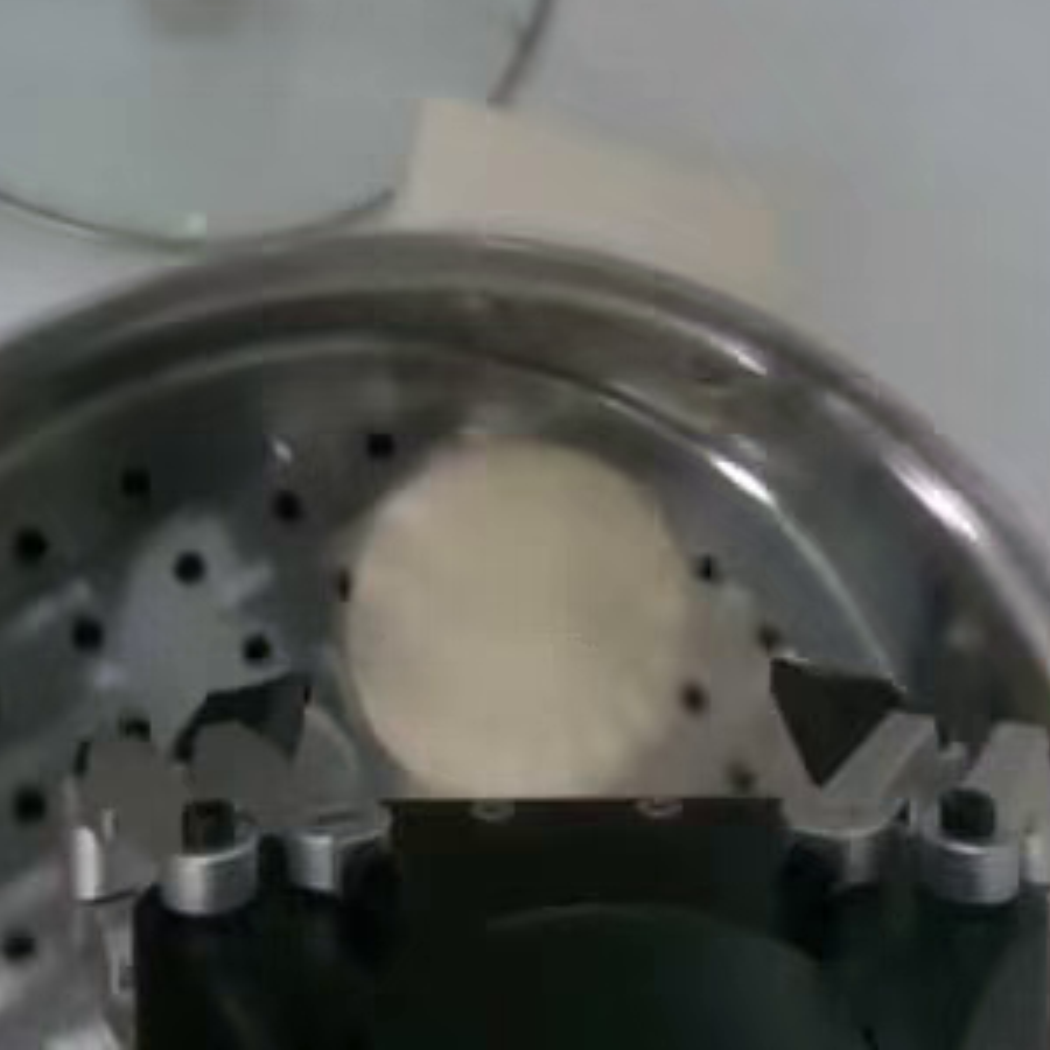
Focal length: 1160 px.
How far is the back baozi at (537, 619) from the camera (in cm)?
25.6
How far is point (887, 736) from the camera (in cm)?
17.8
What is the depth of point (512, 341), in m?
0.235
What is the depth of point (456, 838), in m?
0.157
